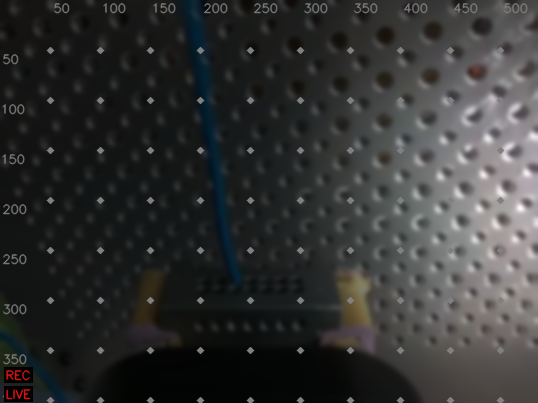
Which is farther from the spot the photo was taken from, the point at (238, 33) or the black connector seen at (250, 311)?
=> the point at (238, 33)
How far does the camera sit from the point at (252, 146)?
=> 0.266 metres
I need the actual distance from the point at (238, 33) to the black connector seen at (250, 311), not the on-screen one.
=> 0.159 metres
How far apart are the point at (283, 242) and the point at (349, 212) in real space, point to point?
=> 0.043 metres
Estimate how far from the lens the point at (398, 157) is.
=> 0.260 metres
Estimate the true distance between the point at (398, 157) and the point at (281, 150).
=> 0.060 metres
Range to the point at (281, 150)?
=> 0.267 metres
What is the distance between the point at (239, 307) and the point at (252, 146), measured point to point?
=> 0.160 metres
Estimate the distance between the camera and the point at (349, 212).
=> 0.280 metres
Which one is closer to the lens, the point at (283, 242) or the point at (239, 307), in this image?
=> the point at (239, 307)
